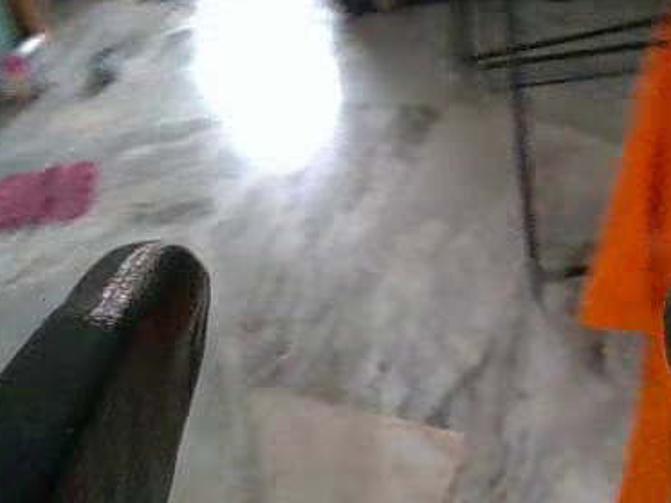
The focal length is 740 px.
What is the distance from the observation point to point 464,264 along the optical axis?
115.3 cm

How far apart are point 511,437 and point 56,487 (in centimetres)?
89.8

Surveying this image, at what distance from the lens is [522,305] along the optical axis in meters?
1.062

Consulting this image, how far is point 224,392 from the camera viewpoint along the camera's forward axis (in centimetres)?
104.3

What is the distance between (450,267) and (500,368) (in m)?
0.222

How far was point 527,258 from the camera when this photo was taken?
3.714 feet

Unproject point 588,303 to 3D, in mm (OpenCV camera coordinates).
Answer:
(177, 36, 497)

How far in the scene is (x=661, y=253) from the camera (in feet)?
1.523

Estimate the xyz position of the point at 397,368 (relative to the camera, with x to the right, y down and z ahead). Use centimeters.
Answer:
(8.8, 16.2, 101.4)

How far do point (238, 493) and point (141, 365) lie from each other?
2.921ft

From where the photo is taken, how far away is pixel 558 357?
3.198ft

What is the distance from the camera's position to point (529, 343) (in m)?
1.003

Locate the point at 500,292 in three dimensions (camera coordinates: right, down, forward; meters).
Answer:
(0.251, 0.062, 1.090)

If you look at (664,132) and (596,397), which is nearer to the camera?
(664,132)

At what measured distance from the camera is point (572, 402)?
0.917 m

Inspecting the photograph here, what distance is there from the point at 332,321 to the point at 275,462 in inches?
9.70

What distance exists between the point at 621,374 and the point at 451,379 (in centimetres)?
22.4

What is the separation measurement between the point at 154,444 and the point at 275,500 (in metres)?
0.865

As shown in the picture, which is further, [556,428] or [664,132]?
[556,428]

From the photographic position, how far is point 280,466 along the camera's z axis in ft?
3.064
